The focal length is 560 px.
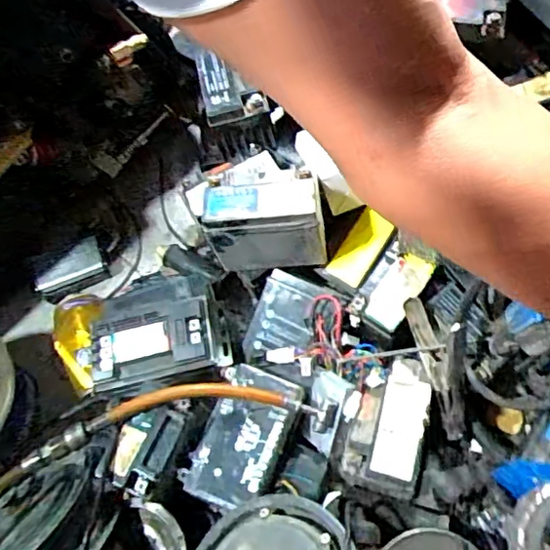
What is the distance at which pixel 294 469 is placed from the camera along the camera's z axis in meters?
0.680

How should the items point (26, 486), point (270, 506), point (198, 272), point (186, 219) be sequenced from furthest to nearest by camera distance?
1. point (186, 219)
2. point (198, 272)
3. point (26, 486)
4. point (270, 506)

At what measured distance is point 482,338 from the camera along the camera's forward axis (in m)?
0.618

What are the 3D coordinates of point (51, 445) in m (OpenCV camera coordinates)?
(-0.231, 0.175, 0.630)

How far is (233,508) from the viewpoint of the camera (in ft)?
2.108

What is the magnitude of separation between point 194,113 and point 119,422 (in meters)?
0.484

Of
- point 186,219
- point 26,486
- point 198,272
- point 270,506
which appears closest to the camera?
point 270,506

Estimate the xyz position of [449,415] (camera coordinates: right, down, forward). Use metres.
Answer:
(0.195, 0.157, 0.631)

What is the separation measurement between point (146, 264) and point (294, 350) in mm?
302

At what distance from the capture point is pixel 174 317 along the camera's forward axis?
27.84 inches

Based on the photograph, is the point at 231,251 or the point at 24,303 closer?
the point at 231,251

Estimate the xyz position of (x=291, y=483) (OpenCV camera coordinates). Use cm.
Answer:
(2.0, 23.7, 67.3)

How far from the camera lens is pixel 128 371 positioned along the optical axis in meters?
0.697

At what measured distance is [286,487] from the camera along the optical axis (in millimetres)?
670

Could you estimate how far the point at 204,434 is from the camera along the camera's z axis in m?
0.666

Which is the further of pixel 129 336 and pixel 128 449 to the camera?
pixel 129 336

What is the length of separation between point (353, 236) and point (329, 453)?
26.7 centimetres

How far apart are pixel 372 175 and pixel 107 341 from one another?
0.532 m

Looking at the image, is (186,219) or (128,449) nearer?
(128,449)

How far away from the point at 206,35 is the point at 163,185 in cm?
69.5

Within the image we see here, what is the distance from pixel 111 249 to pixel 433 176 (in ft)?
2.386

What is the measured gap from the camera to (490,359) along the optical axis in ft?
1.999

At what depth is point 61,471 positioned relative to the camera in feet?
2.170
